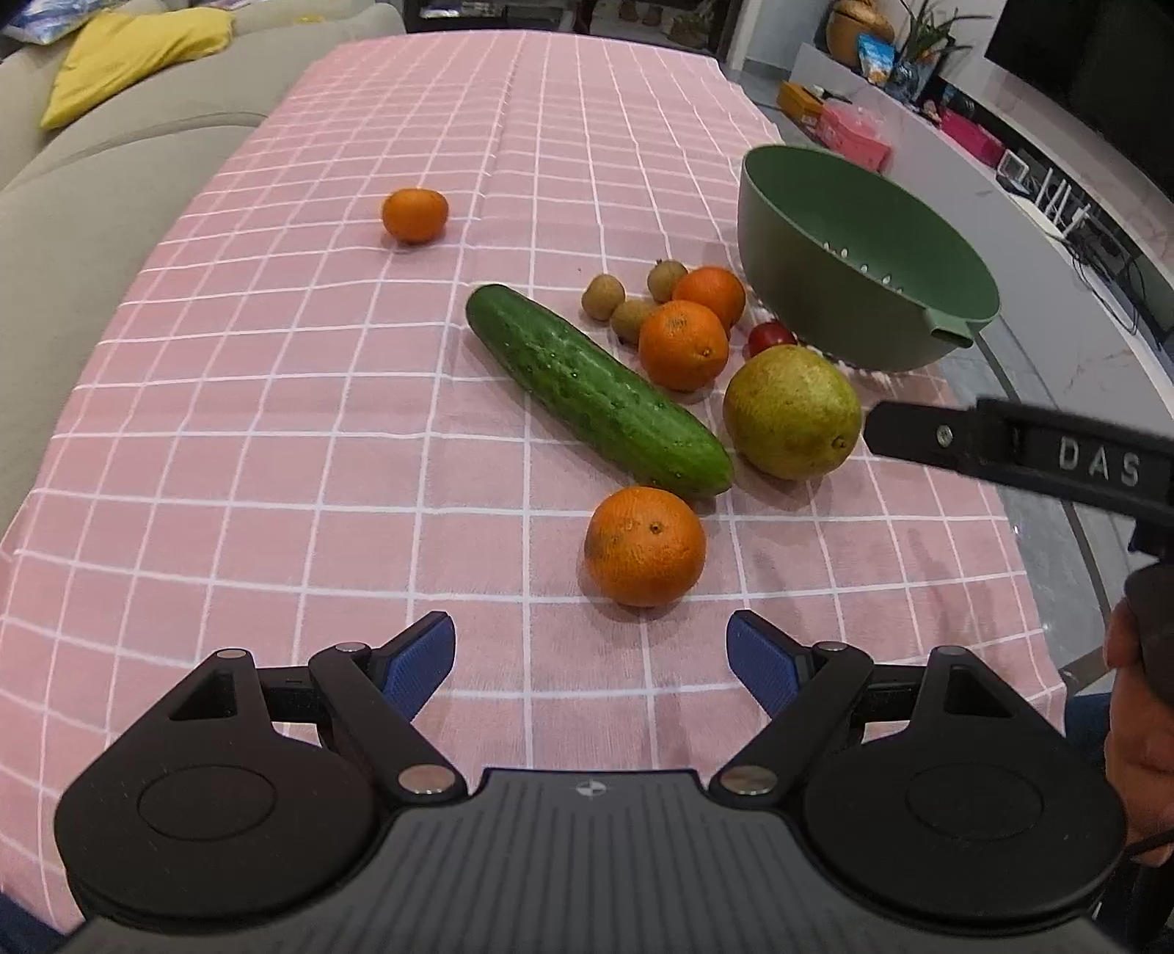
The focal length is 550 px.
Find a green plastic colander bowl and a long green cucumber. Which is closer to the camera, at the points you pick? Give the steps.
Green plastic colander bowl: pixel (853, 303), depth ≈ 26.0 cm
Long green cucumber: pixel (601, 398), depth ≈ 23.4 cm
Comparison: 23.4 < 26.0
Closer to the camera: long green cucumber
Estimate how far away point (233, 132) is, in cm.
46.3
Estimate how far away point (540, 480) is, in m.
0.246
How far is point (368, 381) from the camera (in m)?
0.262
